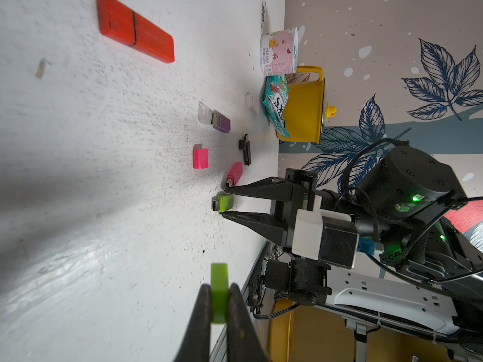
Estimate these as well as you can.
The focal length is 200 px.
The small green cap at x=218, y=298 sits 0.9cm from the gripper's fingertips.
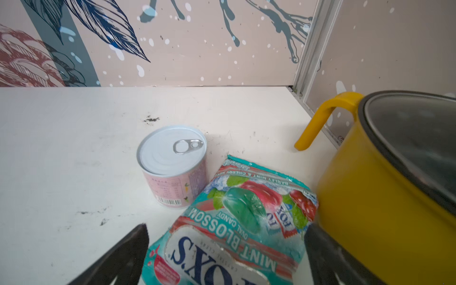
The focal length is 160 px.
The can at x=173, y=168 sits 8.5cm from the gripper's fingertips.
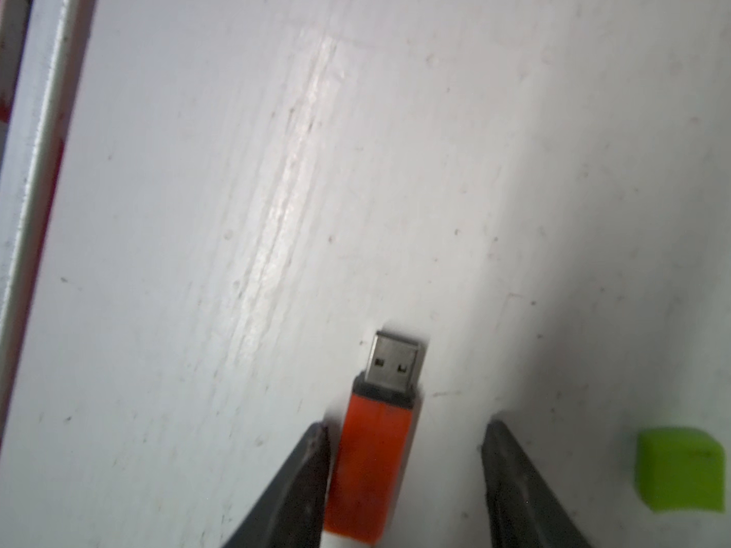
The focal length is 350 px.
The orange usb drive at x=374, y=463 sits 1.0cm from the gripper's fingertips.
